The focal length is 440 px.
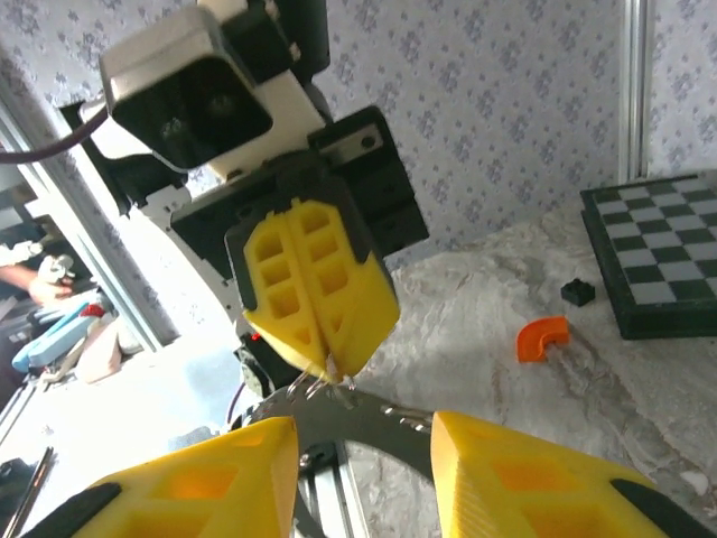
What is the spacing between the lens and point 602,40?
0.786 m

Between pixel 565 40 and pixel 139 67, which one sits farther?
pixel 565 40

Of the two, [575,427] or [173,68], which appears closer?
[173,68]

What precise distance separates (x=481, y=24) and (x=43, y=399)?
3.342 feet

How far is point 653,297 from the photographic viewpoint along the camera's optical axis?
0.522 meters

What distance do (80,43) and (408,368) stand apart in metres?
0.658

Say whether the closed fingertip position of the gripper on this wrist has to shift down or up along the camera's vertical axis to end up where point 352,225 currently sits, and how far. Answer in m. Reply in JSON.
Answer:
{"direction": "up", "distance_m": 0.051}

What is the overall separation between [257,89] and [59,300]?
122.4 centimetres

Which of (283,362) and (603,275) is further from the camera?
(603,275)

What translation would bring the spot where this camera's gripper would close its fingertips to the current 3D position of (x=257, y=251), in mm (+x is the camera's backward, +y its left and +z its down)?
(-69, 39, -42)

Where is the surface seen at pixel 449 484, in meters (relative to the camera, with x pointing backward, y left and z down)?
(-0.076, -0.016, 0.037)

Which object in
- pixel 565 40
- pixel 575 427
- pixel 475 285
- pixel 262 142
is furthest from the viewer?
pixel 565 40

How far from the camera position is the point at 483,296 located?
2.246 ft

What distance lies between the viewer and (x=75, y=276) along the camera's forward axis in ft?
3.716

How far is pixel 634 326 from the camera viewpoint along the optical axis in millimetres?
518

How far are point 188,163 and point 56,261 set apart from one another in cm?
115.3

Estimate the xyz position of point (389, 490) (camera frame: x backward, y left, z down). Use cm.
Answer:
(-45.4, -3.1, 23.0)

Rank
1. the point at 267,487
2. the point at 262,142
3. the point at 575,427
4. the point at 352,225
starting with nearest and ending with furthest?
the point at 267,487 → the point at 352,225 → the point at 262,142 → the point at 575,427

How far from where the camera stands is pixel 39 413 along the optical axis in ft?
2.495

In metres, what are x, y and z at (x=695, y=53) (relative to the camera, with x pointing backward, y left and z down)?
(-0.712, -0.550, -0.355)

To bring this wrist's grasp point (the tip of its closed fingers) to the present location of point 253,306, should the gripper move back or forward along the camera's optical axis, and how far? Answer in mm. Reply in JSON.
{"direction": "forward", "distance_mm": 61}

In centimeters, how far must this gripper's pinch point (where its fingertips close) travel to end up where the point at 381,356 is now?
54.8

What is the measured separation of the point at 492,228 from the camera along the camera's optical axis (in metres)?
0.906

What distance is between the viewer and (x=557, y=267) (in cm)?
69.2

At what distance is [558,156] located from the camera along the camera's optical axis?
2.851 feet

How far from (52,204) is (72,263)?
19.85 inches

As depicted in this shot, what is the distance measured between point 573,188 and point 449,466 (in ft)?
3.152
